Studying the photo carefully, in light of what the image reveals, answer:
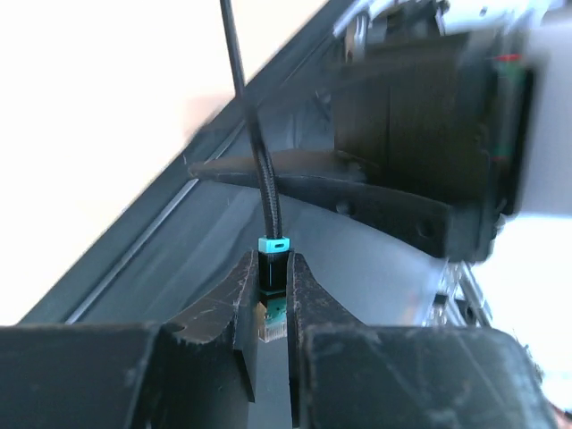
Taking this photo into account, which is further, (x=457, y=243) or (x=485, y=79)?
(x=457, y=243)

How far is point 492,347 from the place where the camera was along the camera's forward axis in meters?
0.032

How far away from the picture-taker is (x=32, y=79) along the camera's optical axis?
0.245 metres

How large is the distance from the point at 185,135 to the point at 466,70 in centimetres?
27.6

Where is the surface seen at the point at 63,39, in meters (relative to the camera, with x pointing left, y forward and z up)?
(0.167, 0.257, 0.134)

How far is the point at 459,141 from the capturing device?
10.3 cm

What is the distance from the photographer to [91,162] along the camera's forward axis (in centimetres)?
27.2

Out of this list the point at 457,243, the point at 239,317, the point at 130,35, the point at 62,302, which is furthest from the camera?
the point at 130,35

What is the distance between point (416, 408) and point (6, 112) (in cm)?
30.3

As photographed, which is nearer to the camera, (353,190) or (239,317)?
(239,317)

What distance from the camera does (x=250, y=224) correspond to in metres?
0.379

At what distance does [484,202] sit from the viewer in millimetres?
106

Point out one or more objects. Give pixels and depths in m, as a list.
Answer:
- black plug (272,279): 0.139 m

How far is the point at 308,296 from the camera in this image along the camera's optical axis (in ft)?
0.306

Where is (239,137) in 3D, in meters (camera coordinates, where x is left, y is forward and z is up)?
(0.052, 0.369, 0.087)

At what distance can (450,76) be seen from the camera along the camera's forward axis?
3.78 inches

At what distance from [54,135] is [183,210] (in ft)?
0.382

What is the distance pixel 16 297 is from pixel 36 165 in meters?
0.093
